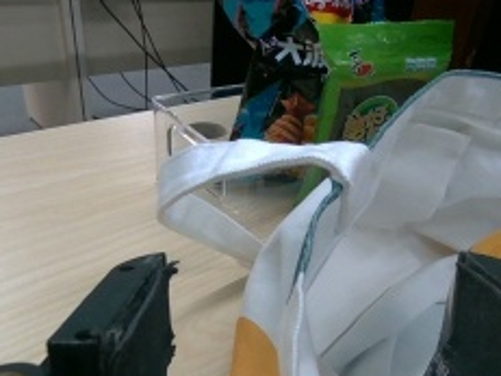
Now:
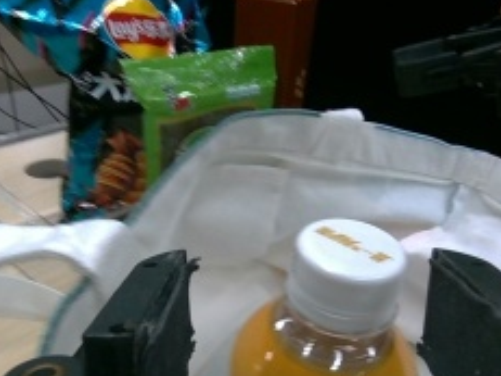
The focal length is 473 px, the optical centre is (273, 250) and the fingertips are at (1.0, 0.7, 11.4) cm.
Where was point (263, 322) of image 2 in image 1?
[498, 238]
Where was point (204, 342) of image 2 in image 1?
[360, 293]
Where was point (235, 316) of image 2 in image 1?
[389, 275]
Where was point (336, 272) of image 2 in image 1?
out of view
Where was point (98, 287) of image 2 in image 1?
[347, 198]
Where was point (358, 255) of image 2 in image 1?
out of view
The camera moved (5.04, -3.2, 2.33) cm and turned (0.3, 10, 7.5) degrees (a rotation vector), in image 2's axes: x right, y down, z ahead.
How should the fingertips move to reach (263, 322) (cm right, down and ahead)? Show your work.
Match in image 1: (498, 238)
Lens distortion: small
With the camera's turn undone = (498, 238) rotated by (-0.3, -10, -7.5) degrees = (401, 219)
Shift in x = 401 - 263 = 138 px
Pixels from centre = 401 - 273 = 128 px
Depth = (focal length * move right - pixels from centre * move ahead) / shift = (473 * 5.04 - 128 * 2.33) / 138 = (2383.92 - 298.24) / 138 = 2085.68 / 138 = 15.1 cm
Right of the camera = (x - centre x) * depth / focal length = (263 - 273) * 15.1 / 473 = -0.3 cm
Down from the camera = (y - centre y) * depth / focal length = (322 - 250) * 15.1 / 473 = 2.3 cm
Offset = (right, down, depth) - fingertips = (-0.3, 2.3, 15.1) - (1.0, 0.7, 11.4) = (-1.3, 1.6, 3.7) cm
Between the fingers? no
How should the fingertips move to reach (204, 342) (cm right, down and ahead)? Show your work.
Match in image 1: (360, 293)
Lens distortion: small
With the camera's turn undone = (360, 293) rotated by (-0.3, -10, -7.5) degrees = (282, 289)
Shift in x = 282 - 204 = 78 px
Pixels from centre = 282 - 273 = 9 px
Depth = (focal length * move right - pixels from centre * move ahead) / shift = (473 * 5.04 - 9 * 2.33) / 78 = (2383.92 - 20.97) / 78 = 2362.95 / 78 = 30.3 cm
Right of the camera = (x - centre x) * depth / focal length = (204 - 273) * 30.3 / 473 = -4.4 cm
Down from the camera = (y - centre y) * depth / focal length = (342 - 250) * 30.3 / 473 = 5.9 cm
Offset = (right, down, depth) - fingertips = (-4.4, 5.9, 30.3) - (1.0, 0.7, 11.4) = (-5.4, 5.2, 18.9) cm
Between the fingers? no
